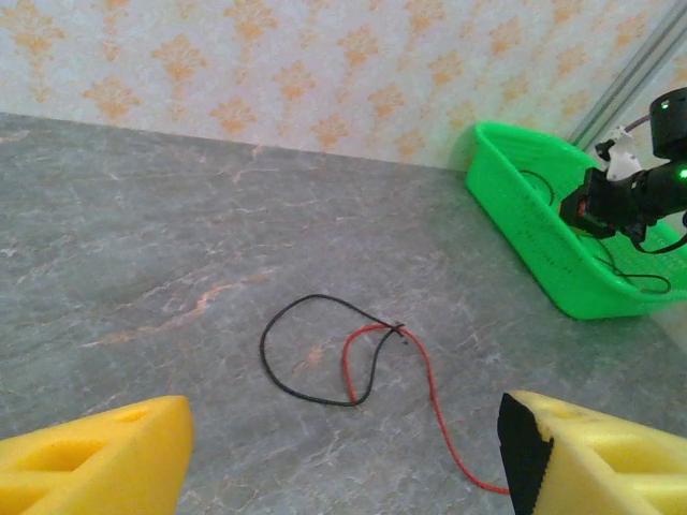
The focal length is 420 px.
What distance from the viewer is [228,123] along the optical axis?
56.5cm

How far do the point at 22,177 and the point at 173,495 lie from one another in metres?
0.45

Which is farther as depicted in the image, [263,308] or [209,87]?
[209,87]

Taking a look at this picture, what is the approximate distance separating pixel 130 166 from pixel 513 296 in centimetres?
49.7

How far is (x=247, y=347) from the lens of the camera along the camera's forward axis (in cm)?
36.8

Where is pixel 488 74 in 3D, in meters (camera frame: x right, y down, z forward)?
(0.229, -0.280, 0.638)

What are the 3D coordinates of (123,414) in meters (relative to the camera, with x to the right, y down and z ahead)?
(-0.042, 0.031, 0.082)

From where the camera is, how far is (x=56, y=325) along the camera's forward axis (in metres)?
0.32

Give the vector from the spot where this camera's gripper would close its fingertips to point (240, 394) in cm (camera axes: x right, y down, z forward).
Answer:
(-7.9, 7.4, 24.3)

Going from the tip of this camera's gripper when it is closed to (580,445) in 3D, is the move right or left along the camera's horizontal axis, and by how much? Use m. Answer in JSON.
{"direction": "right", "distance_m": 0.037}

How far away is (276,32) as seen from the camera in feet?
1.65

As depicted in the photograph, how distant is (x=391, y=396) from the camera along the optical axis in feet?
1.25

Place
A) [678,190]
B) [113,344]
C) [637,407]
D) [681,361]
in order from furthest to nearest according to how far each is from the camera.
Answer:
[681,361] → [637,407] → [678,190] → [113,344]

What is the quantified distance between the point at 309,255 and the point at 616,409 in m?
0.39

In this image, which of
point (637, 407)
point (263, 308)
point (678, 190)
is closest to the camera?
point (263, 308)

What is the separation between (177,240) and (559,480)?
16.24 inches

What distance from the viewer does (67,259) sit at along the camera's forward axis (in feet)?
1.21

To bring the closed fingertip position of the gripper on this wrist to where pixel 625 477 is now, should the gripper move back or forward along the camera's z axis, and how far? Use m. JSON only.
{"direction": "back", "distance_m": 0.035}

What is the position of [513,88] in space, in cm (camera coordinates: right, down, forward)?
(28.1, -27.2, 67.1)

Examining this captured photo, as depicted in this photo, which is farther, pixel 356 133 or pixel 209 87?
pixel 356 133

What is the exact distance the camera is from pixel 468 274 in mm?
552

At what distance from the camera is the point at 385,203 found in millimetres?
603

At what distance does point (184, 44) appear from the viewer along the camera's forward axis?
0.48 metres

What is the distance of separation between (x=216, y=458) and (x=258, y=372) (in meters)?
0.08

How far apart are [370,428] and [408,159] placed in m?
0.48

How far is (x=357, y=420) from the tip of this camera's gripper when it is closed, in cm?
28.1
